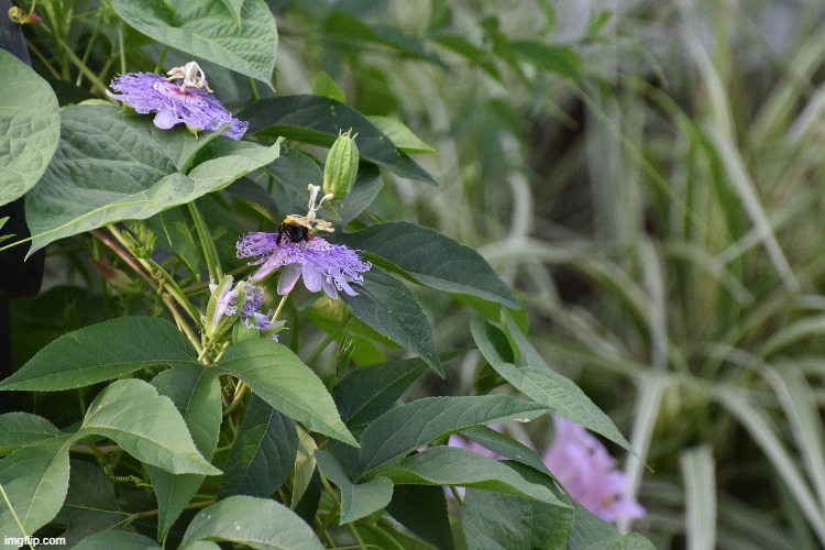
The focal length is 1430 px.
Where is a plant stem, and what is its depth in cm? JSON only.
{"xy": [207, 244], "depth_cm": 68.5}
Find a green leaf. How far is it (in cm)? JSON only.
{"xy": [127, 171], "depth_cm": 65.2}
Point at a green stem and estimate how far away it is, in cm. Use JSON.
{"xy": [151, 281], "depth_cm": 72.1}
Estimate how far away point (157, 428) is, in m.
0.585
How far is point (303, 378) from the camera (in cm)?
60.9
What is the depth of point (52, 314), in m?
0.875
